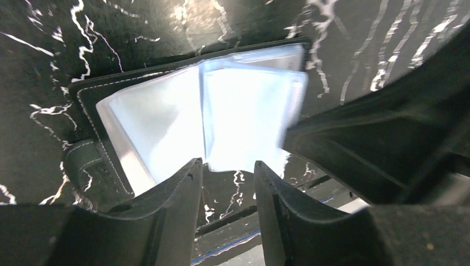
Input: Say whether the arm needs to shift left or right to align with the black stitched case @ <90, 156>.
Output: left
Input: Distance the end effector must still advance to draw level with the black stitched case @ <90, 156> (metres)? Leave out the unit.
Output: 0.011
